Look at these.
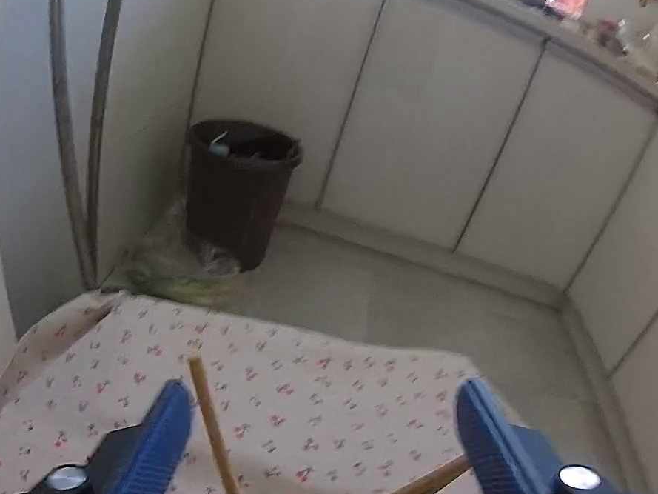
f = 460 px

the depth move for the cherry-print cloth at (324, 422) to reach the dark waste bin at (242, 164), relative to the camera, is farther
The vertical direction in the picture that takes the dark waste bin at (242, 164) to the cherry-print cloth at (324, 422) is down.
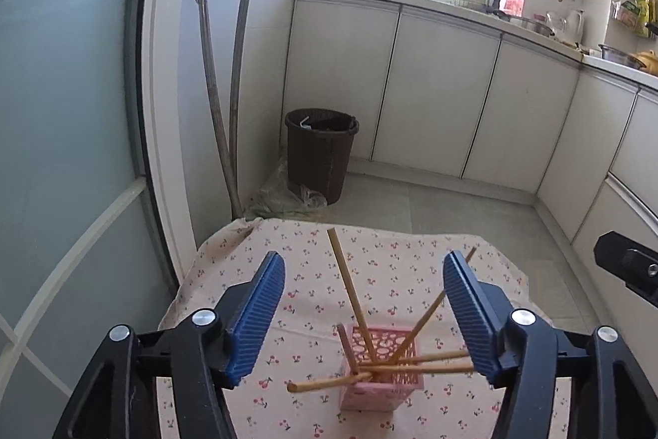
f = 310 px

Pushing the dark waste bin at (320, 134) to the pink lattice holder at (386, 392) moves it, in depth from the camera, closer
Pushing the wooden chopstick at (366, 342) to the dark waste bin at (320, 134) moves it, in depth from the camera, farther
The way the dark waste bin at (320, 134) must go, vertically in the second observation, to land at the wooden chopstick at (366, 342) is down.
